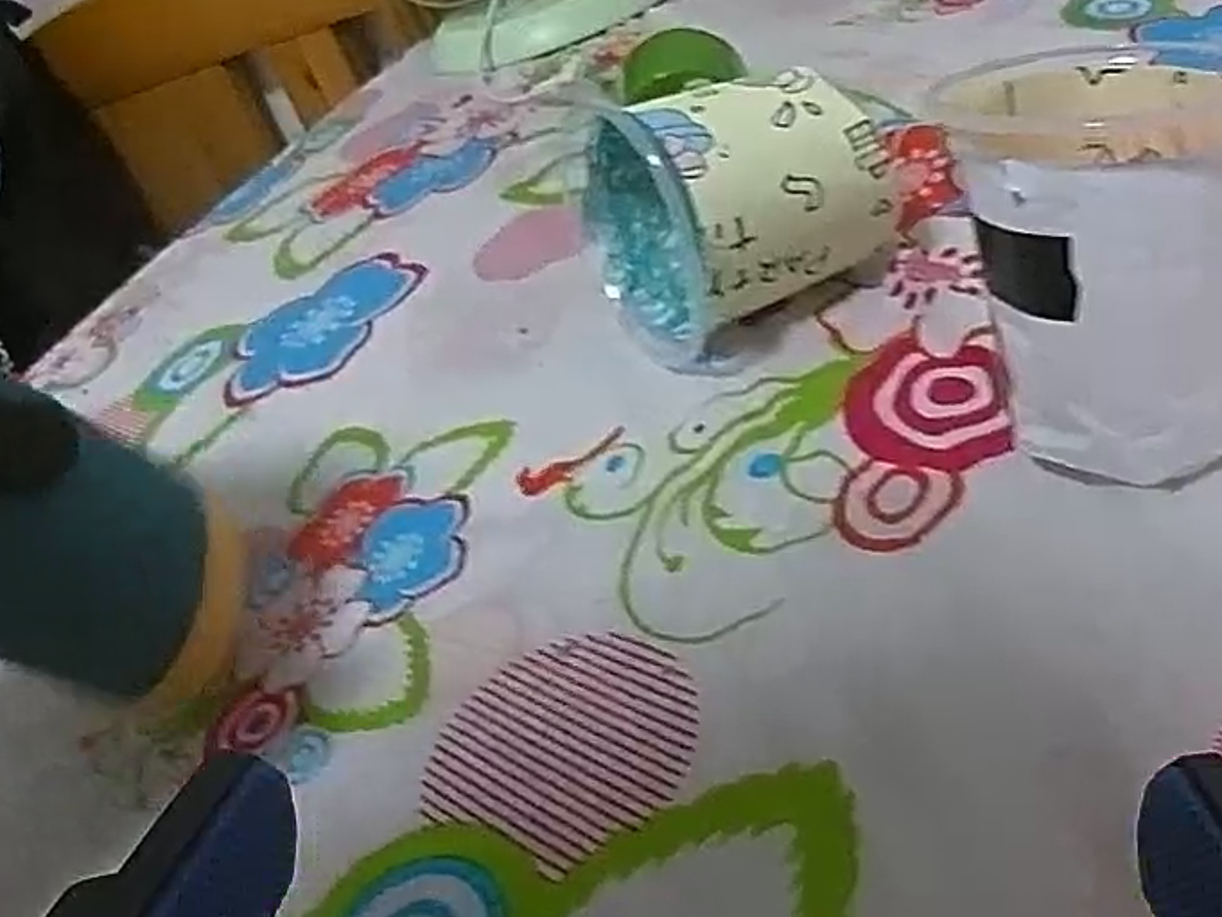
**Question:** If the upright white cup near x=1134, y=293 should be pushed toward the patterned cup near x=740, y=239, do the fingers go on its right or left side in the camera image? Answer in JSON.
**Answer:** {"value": "right"}

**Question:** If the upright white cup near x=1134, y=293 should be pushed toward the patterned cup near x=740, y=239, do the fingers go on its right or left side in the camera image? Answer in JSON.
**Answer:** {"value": "right"}

